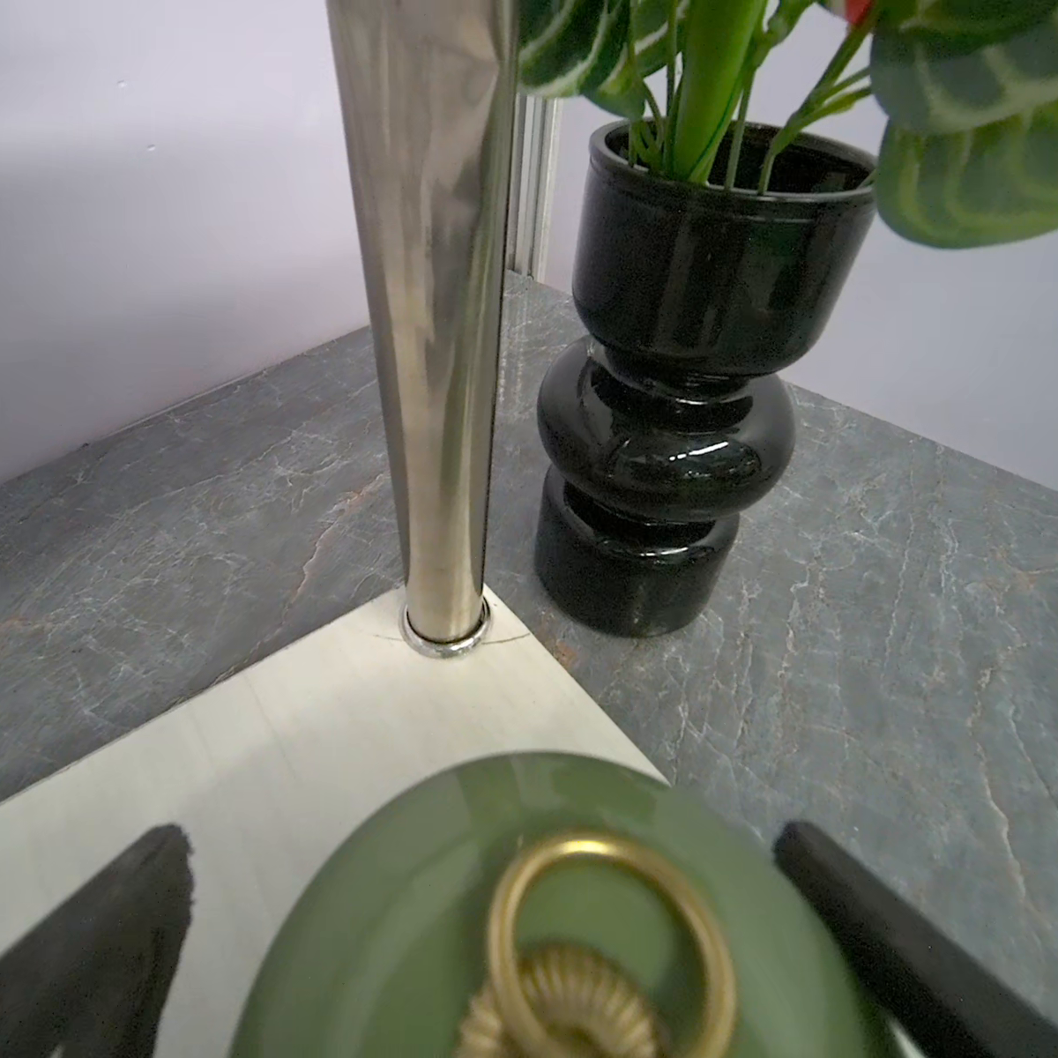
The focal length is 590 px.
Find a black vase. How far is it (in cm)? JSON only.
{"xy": [711, 273], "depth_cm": 17.8}
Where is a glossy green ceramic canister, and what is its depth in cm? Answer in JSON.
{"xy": [369, 979], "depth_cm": 6.2}
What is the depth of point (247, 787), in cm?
16.0
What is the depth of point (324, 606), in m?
0.287
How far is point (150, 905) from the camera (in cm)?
8.5
